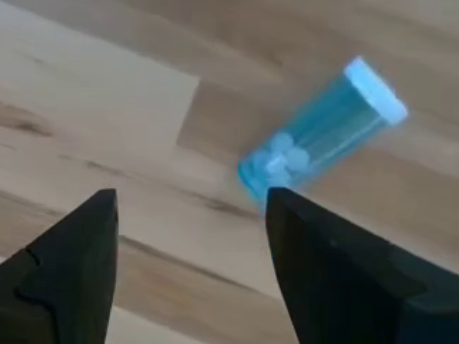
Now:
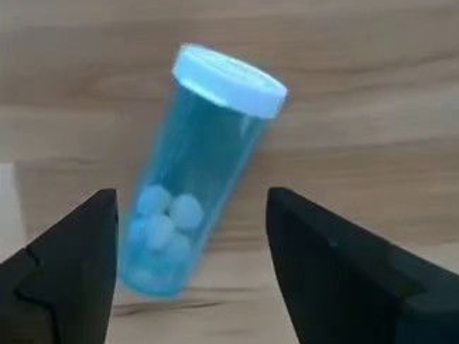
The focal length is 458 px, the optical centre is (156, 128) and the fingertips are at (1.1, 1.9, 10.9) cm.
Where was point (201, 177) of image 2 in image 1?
[319, 144]
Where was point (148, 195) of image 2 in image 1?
[278, 138]
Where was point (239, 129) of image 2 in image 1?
[368, 124]
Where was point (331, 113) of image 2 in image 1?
[422, 139]
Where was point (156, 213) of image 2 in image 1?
[278, 150]
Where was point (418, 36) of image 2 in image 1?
out of view
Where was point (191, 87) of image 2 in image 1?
[356, 85]
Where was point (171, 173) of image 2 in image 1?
[302, 132]
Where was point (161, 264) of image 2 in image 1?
[269, 183]
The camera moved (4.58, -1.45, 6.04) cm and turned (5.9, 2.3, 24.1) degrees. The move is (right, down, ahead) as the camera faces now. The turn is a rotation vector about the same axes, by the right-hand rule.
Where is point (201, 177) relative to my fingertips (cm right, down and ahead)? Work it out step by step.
Match in image 1: (319, 144)
Lens distortion: small
Without the rotation = (319, 144) rotated by (-5.9, -2.3, -24.1) degrees = (301, 126)
Disparity in x = 301 − 201 = 100 px
Pixels from centre = 301 − 156 = 145 px
Depth = (focal length × move right − pixels from centre × move ahead) ÷ disparity = (458 × 4.58 − 145 × 6.04) ÷ 100 = (2097.64 − 875.8) ÷ 100 = 1221.84 ÷ 100 = 12.2 cm
Right of the camera = (x − centre x) × depth ÷ focal length = (201 − 156) × 12.2 ÷ 458 = 1.2 cm
Down from the camera = (y − centre y) × depth ÷ focal length = (177 − 128) × 12.2 ÷ 458 = 1.3 cm
Offset = (right, down, depth) − fingertips = (1.2, 1.3, 12.2) − (1.1, 1.9, 10.9) = (0.1, -0.6, 1.3) cm
Between the fingers? maybe
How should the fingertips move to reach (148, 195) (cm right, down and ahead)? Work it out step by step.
Match in image 1: (278, 138)
Lens distortion: small
Without the rotation = (278, 138) rotated by (-5.9, -2.3, -24.1) degrees = (262, 137)
Disparity in x = 262 − 148 = 114 px
Pixels from centre = 262 − 156 = 106 px
Depth = (focal length × move right − pixels from centre × move ahead) ÷ disparity = (458 × 4.58 − 106 × 6.04) ÷ 114 = (2097.64 − 640.24) ÷ 114 = 1457.4 ÷ 114 = 12.8 cm
Right of the camera = (x − centre x) × depth ÷ focal length = (148 − 156) × 12.8 ÷ 458 = -0.2 cm
Down from the camera = (y − centre y) × depth ÷ focal length = (195 − 128) × 12.8 ÷ 458 = 1.9 cm
Offset = (right, down, depth) − fingertips = (-0.2, 1.9, 12.8) − (1.1, 1.9, 10.9) = (-1.3, 0.0, 1.9) cm
Between the fingers? no
